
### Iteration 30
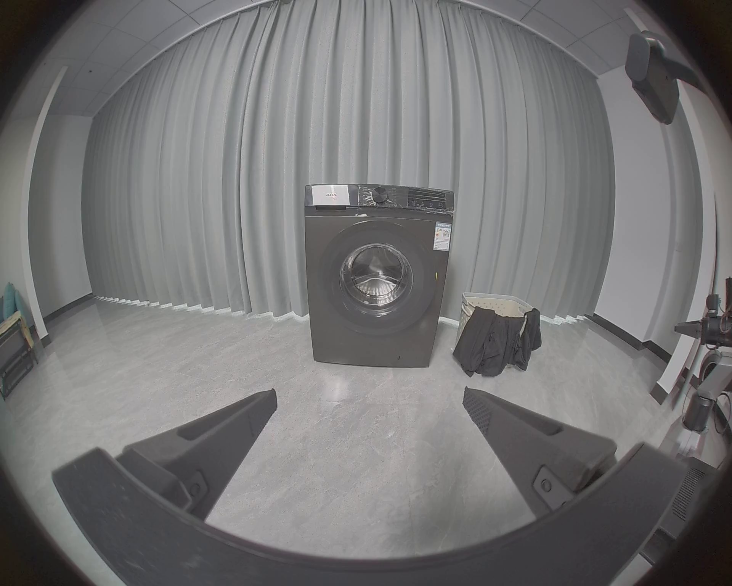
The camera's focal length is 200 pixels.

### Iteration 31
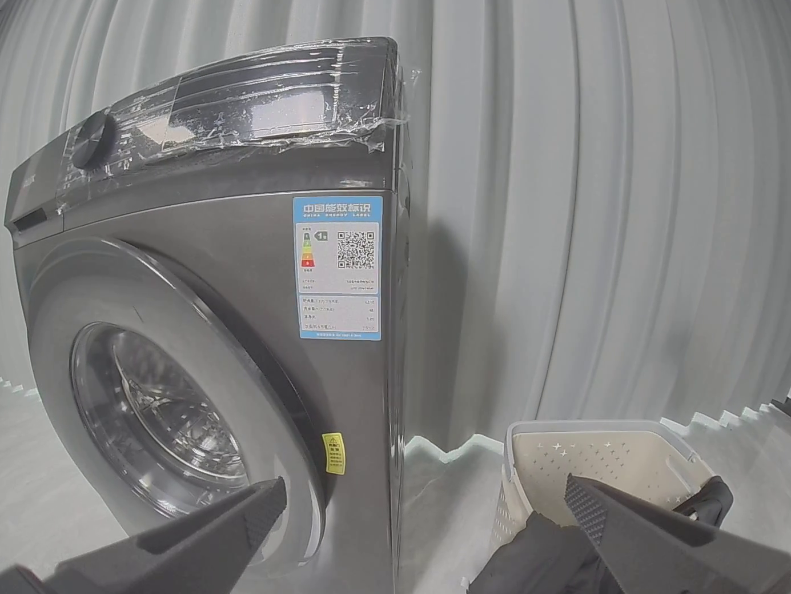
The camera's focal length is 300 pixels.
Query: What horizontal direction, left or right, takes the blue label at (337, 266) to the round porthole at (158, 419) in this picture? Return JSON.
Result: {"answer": "left"}
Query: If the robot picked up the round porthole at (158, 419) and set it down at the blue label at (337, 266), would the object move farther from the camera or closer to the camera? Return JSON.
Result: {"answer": "closer"}
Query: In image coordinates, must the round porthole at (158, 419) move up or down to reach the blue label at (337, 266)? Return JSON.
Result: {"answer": "up"}
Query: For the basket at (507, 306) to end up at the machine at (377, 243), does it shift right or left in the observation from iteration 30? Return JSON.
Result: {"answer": "left"}
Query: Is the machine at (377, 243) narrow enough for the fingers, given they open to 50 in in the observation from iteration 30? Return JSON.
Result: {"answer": true}
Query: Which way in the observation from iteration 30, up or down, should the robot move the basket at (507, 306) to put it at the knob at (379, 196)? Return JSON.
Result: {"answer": "up"}
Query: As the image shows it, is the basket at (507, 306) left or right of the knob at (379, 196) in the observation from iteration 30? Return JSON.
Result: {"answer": "right"}
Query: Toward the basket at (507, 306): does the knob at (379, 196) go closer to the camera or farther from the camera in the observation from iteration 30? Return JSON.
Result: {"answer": "farther"}
